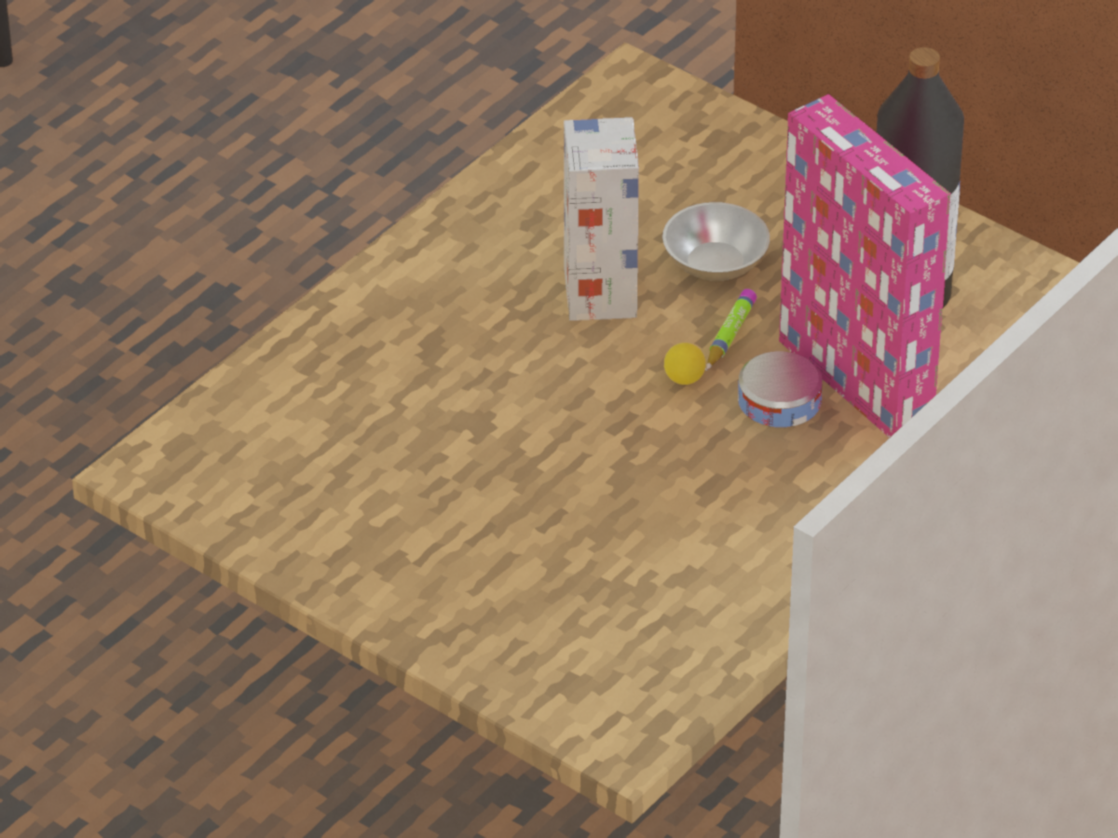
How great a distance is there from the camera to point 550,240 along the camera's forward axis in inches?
193.10

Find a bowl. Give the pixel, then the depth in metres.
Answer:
(715, 240), 4.897 metres

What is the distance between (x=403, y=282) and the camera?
4.856 metres

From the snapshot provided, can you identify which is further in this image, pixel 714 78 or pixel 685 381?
pixel 714 78

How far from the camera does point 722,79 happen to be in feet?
20.164

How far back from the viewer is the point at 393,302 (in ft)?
15.856

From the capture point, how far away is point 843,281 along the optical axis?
15.174 ft

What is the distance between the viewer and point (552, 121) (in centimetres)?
505.1

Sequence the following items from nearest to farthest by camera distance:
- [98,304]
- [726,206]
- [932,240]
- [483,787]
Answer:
[932,240], [726,206], [483,787], [98,304]

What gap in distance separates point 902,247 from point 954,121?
21.8 centimetres

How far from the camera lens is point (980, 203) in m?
5.268

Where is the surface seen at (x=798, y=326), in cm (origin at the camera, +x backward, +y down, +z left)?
(-473.8, -9.5, -24.5)

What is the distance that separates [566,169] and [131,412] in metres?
1.117

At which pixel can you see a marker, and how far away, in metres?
(730,326), 4.779 metres

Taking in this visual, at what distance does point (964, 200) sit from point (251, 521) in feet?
3.580

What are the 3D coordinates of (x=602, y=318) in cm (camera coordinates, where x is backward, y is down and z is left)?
(-481.1, -10.4, -4.5)

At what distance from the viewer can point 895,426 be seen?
4658mm

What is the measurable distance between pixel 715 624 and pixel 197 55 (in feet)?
6.365

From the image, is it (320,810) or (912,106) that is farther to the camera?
(320,810)
